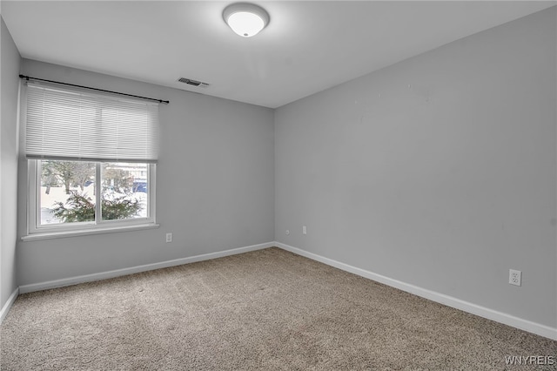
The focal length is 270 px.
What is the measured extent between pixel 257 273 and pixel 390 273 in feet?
5.38

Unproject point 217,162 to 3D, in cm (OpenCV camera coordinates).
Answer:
(-98, -37, 430)

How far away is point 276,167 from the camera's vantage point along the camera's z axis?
4.95m

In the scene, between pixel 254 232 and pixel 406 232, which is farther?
pixel 254 232

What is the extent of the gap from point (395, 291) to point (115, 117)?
3.97 meters

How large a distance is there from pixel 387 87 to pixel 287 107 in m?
1.89

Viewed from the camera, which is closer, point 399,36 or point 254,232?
point 399,36

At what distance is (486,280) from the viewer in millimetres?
2406

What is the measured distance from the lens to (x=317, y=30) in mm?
2391

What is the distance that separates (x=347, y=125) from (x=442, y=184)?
1413mm

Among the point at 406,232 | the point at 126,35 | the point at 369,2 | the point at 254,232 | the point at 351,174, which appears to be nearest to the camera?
the point at 369,2

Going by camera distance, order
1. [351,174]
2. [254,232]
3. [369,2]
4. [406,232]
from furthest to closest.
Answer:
[254,232], [351,174], [406,232], [369,2]

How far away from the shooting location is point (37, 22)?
2.29 metres

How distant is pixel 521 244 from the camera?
2221 millimetres

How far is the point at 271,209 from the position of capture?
16.2 feet

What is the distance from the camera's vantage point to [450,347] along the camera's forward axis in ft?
6.48

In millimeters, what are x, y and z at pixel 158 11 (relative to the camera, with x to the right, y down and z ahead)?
(-944, -1369, 2133)

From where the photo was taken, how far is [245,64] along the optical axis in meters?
3.10

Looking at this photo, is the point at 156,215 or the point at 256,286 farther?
the point at 156,215

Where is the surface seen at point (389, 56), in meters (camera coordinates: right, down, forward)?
(1.18, -1.38, 2.89)

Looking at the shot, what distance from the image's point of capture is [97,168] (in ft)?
11.1

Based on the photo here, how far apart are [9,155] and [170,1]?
6.81 ft

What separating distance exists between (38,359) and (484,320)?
11.4 feet
